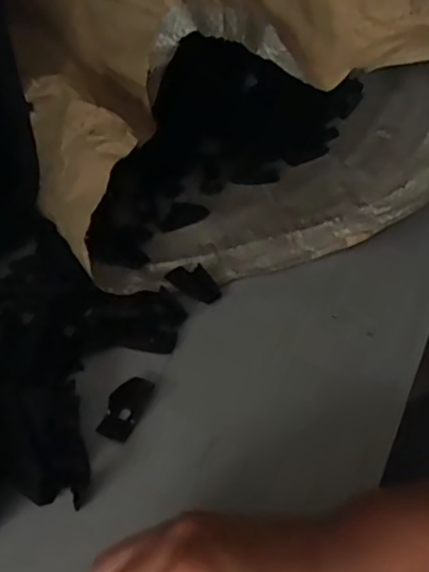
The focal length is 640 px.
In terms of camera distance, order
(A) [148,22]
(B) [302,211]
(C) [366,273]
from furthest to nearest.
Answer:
(B) [302,211] → (C) [366,273] → (A) [148,22]

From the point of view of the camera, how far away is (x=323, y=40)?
455 mm

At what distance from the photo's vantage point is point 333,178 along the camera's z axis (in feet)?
1.774

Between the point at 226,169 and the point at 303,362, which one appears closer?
the point at 303,362

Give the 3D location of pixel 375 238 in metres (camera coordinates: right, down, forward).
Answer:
(0.123, -0.036, 0.480)

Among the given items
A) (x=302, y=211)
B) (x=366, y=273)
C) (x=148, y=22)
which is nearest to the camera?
(x=148, y=22)

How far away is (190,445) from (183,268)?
0.139 metres

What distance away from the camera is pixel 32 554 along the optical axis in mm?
335

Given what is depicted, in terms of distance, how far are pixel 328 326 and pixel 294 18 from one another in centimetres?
22.4

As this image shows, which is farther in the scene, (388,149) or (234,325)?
(388,149)

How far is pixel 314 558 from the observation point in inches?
10.73

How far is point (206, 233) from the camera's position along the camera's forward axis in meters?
0.501

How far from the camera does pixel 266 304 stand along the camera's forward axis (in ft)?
1.480

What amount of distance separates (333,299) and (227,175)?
164mm

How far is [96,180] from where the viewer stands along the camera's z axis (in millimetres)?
414

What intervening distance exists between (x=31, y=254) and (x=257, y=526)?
278 millimetres

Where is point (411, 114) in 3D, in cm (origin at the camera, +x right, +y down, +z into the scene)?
(16.8, -14.7, 52.7)

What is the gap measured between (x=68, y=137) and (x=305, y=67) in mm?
174

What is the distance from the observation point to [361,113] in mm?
579

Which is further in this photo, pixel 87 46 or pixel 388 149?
pixel 388 149

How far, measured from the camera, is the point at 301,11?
45.1cm

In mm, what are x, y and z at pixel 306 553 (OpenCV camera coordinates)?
(38, 110, 274)

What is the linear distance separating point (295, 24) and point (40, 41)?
0.615ft
